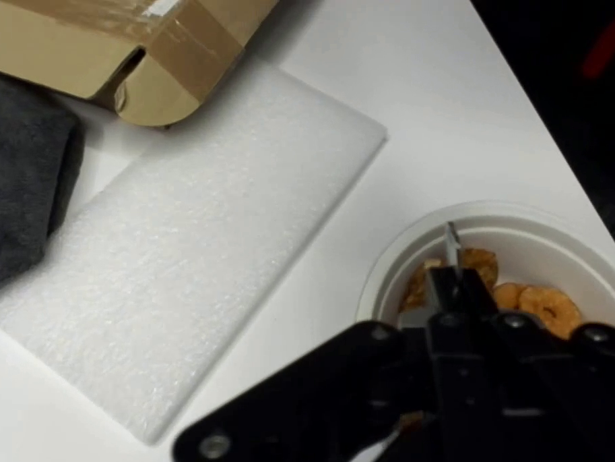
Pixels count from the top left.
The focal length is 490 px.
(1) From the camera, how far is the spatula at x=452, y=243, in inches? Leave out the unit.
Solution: 8.7
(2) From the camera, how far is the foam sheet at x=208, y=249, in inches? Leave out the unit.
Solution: 11.1
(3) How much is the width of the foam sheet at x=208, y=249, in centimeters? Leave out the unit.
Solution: 11.4
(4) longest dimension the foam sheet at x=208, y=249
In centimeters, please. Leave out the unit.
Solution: 23.1
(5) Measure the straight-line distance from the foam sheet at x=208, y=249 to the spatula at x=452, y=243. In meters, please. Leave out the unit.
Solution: 0.142
